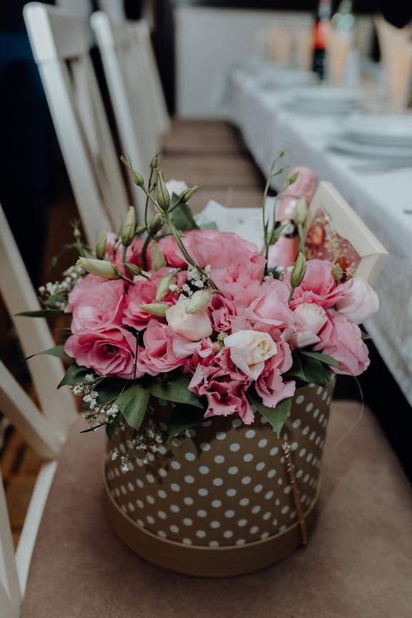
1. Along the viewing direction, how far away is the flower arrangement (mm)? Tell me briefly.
Roughly 712 mm from the viewpoint.
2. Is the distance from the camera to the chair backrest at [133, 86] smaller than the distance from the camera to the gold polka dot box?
nope
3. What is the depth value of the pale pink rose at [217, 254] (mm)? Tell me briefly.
About 753 mm from the camera.
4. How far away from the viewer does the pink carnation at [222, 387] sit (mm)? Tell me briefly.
That's 712 mm.
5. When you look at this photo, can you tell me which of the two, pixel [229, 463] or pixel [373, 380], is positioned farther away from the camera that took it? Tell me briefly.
pixel [373, 380]
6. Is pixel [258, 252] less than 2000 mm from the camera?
yep
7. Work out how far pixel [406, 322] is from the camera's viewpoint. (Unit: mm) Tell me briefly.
Estimated at 898 mm.
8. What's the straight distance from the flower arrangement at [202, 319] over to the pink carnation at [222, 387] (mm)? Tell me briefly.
60 mm
